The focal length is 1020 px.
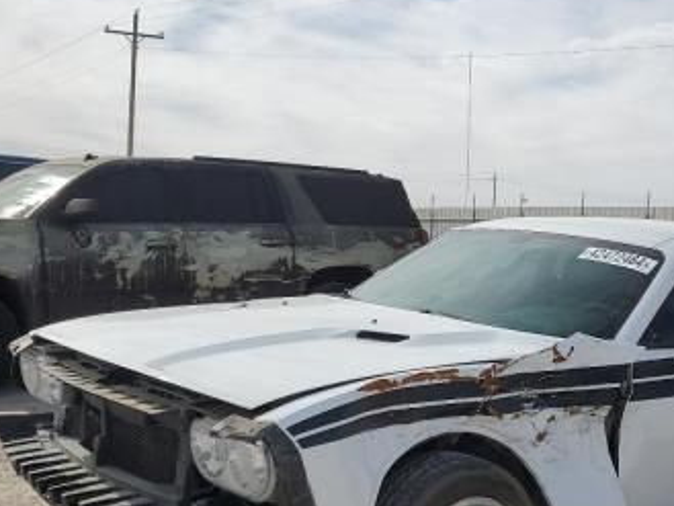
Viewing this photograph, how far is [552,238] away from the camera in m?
4.57

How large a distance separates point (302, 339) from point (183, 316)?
30.6 inches

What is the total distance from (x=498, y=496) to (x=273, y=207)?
20.4 feet

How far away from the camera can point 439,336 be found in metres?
3.72

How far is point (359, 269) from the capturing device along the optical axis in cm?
949

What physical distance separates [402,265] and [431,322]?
3.59ft

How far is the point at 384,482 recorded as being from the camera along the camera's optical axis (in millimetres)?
3094

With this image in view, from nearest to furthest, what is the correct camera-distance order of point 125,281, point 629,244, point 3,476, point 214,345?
1. point 214,345
2. point 629,244
3. point 3,476
4. point 125,281

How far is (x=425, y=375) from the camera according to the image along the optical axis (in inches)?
125

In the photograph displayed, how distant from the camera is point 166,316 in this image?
437 cm

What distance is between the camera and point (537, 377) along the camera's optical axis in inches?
135

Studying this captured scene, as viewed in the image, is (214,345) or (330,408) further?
(214,345)

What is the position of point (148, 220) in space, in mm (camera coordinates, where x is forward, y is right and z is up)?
(8628, -1517, 255)

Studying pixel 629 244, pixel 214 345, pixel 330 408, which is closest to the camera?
pixel 330 408

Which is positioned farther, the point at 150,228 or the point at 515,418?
the point at 150,228

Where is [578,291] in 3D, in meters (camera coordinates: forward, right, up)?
(4.08, 0.98, -0.16)

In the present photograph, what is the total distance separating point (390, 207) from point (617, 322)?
20.3ft

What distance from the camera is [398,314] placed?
4293 mm

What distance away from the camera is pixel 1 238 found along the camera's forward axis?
7.93 metres

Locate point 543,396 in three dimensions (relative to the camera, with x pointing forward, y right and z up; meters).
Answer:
(3.44, 0.71, -0.49)

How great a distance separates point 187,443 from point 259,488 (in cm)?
40

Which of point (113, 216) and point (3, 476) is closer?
point (3, 476)

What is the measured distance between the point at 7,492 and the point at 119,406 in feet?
7.26
